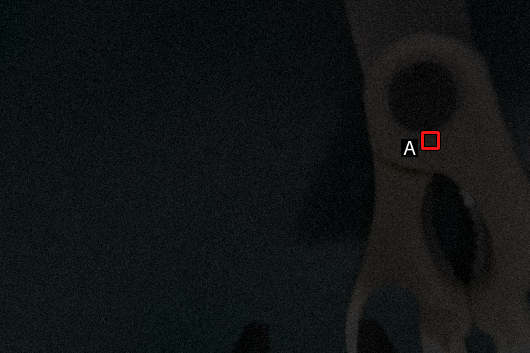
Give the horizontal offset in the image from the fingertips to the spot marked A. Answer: Right: 3.0 cm.
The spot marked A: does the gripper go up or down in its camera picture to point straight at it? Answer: Up.
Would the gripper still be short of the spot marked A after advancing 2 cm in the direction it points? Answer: No.
